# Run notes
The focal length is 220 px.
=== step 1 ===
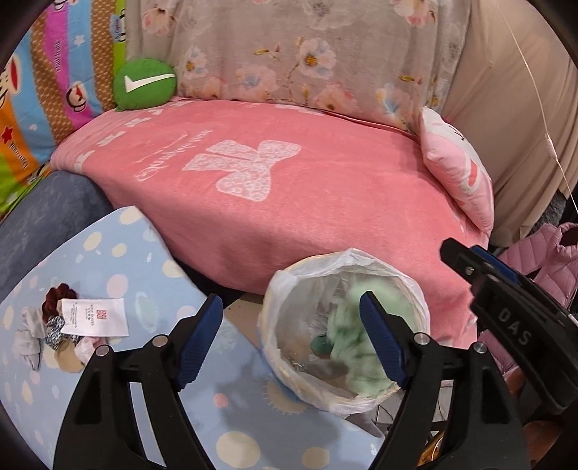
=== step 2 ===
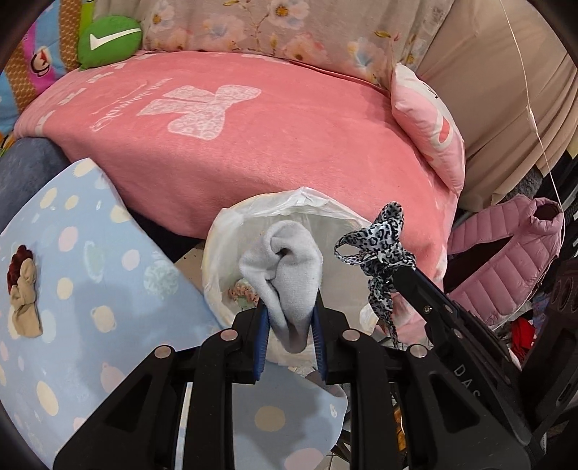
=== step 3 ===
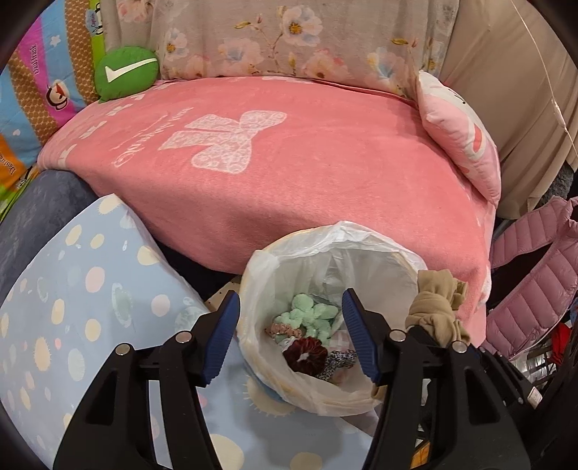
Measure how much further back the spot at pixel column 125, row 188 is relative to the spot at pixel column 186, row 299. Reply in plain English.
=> It's 11.7 centimetres farther away.
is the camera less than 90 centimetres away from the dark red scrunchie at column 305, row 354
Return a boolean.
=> true
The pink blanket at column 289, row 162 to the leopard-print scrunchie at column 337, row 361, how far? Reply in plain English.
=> Best guess: 36.2 centimetres.
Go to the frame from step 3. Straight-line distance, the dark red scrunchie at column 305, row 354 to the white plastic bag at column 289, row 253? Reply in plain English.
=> Approximately 19.3 centimetres.
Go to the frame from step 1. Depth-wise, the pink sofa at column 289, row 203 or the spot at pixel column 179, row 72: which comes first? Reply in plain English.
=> The pink sofa at column 289, row 203 is closest.
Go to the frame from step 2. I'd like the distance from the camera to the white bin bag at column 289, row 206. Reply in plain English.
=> Approximately 32.0 centimetres.
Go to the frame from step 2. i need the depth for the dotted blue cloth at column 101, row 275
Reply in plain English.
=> Around 21.3 centimetres.
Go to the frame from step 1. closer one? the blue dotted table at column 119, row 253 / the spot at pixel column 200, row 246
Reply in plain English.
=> It's the blue dotted table at column 119, row 253.
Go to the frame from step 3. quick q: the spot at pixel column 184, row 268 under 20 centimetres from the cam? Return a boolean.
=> false
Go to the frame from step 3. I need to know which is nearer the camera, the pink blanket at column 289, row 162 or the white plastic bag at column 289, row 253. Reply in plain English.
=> The white plastic bag, by the look of it.
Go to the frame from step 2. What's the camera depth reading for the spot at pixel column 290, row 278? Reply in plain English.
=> That's 10.1 centimetres.
